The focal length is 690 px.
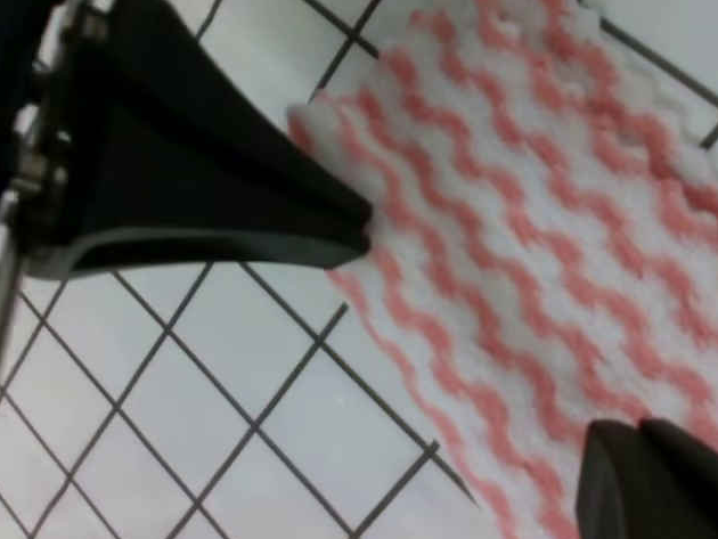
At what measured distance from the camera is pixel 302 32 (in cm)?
20.7

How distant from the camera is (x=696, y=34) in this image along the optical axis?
16.5cm

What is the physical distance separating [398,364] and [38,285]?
14.8 centimetres

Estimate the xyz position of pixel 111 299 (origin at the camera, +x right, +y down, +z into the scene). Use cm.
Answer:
(-8.9, 1.1, 24.7)

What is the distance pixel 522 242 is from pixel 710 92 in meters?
0.055

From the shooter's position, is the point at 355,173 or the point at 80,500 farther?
the point at 80,500

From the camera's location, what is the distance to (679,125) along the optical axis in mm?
168

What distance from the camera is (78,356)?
256 mm

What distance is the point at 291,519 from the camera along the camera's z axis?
222mm

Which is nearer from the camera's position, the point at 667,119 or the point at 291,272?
the point at 667,119

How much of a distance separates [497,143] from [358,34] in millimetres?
52

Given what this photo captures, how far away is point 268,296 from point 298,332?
0.015 m

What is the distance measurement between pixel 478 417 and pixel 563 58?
97 millimetres

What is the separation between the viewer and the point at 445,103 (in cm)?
19.1

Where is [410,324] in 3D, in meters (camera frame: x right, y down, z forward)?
(0.015, 0.016, 0.198)

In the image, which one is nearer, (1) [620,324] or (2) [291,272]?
(1) [620,324]

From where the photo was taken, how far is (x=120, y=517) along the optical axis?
9.99 inches

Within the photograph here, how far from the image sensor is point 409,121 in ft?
0.642

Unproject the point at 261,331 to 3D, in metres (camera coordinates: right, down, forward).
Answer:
(-0.031, 0.020, 0.222)

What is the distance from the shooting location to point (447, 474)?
198 millimetres

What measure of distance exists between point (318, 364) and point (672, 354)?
99mm
